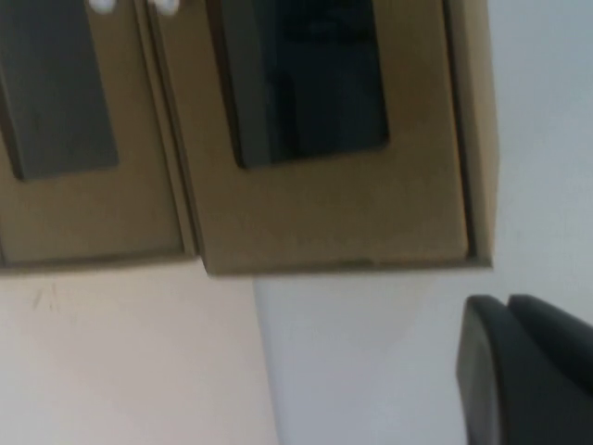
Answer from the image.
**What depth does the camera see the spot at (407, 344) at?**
Roughly 588 mm.

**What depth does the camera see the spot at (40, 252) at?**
Roughly 324 mm.

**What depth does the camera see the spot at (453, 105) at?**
Roughly 224 mm.

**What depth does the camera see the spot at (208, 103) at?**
Roughly 265 mm.

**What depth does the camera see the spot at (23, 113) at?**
Roughly 318 mm.

